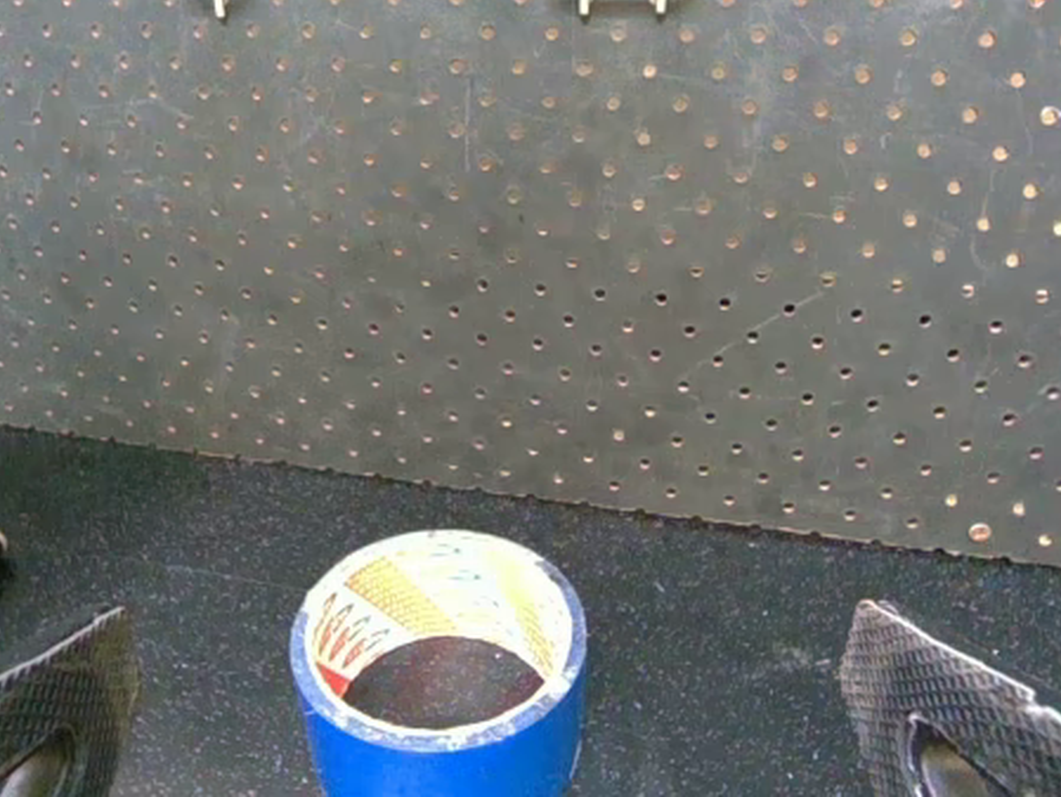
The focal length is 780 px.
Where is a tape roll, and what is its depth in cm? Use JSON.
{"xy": [431, 587], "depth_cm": 27.7}
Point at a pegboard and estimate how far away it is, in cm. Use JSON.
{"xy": [771, 261], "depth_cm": 31.3}
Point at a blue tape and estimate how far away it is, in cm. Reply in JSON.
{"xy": [509, 760], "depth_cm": 20.9}
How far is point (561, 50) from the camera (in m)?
0.304
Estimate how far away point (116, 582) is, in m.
0.330
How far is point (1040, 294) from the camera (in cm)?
29.4
